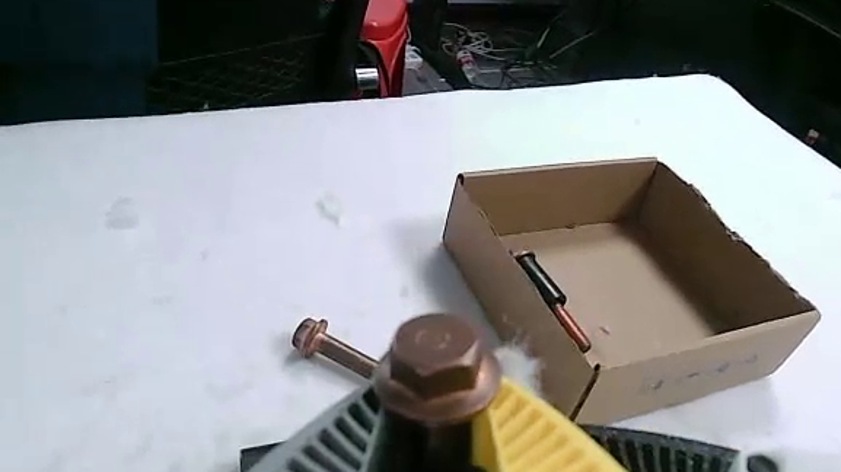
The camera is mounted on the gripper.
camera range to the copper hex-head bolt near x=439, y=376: 111 mm.
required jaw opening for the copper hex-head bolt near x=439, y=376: 20 mm.
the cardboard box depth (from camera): 390 mm.
